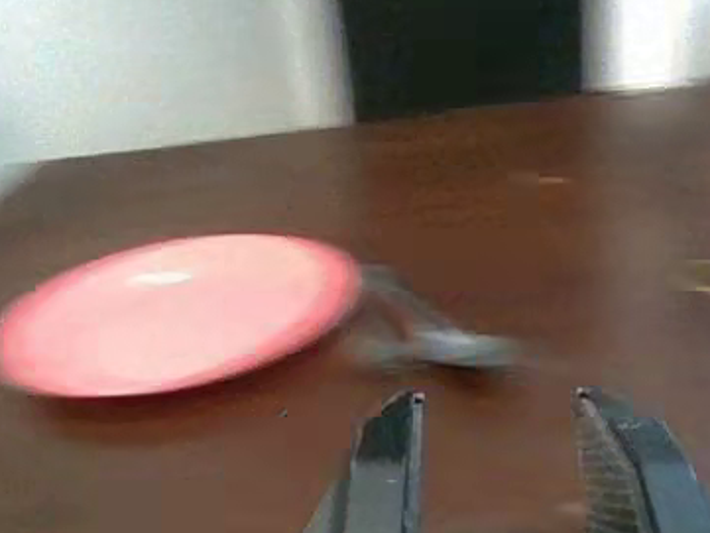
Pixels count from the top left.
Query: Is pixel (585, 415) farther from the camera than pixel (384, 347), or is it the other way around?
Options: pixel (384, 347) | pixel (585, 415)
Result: pixel (384, 347)
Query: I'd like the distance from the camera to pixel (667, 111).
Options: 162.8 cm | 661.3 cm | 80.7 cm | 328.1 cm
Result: 80.7 cm
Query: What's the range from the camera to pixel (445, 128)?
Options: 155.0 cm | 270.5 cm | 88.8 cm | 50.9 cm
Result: 88.8 cm
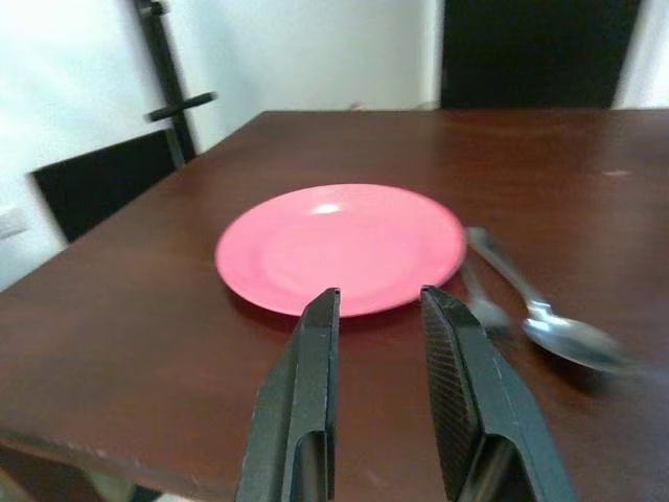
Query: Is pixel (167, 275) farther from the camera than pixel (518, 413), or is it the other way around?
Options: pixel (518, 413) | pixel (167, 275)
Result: pixel (167, 275)
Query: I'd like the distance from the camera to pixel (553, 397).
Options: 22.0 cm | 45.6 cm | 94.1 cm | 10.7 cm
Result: 22.0 cm
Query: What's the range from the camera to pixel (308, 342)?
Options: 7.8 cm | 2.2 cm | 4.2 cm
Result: 7.8 cm
